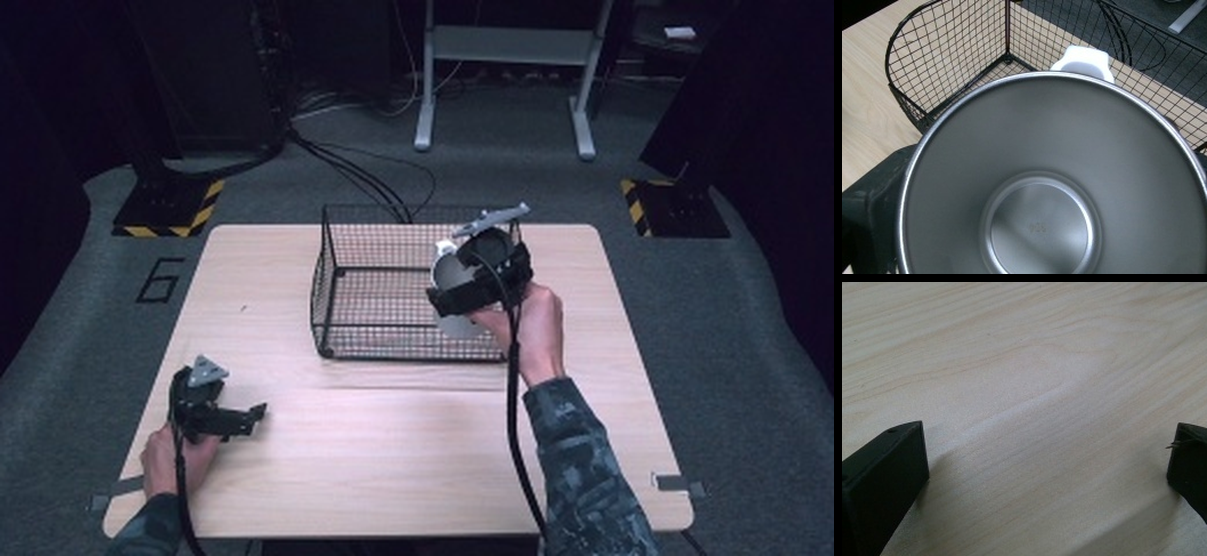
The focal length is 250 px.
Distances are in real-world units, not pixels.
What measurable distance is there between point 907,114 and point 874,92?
4.53 inches

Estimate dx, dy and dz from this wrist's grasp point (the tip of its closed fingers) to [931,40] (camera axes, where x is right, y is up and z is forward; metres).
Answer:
(-0.176, 0.182, 0.335)

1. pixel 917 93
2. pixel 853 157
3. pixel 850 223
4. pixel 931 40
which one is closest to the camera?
pixel 850 223

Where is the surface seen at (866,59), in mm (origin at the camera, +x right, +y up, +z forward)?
(-271, 132, 419)

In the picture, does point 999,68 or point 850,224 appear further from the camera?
point 999,68

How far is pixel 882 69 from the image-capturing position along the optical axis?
0.409m

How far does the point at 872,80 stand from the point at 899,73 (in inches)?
1.72

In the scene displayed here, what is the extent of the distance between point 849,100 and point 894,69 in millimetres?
85

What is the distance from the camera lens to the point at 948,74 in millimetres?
410

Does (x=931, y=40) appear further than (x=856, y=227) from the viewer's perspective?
Yes

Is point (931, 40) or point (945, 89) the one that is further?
point (931, 40)

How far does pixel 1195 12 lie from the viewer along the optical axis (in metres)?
1.463

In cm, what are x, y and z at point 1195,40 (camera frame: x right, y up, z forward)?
(94.5, 53.4, 137.6)

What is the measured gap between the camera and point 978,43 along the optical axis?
44.9 cm

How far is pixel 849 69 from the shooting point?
407 mm

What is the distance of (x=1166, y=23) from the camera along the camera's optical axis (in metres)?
1.411

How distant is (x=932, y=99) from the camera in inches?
15.15

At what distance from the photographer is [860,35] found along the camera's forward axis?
1.462 ft

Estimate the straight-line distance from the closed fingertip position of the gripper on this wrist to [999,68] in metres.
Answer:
0.340

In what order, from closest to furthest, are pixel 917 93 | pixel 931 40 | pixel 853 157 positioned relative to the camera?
pixel 853 157
pixel 917 93
pixel 931 40

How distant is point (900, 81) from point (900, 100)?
132 millimetres

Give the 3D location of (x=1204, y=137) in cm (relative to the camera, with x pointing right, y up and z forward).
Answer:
(27.4, -0.1, 38.0)

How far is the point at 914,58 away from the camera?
424 mm

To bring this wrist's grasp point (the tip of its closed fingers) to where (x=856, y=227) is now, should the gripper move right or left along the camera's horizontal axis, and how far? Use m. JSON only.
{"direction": "left", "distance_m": 0.045}

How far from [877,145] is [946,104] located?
11.2 centimetres

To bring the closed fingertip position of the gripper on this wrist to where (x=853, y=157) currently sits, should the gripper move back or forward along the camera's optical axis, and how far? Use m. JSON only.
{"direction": "forward", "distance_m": 0.222}

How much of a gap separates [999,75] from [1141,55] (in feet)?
3.769
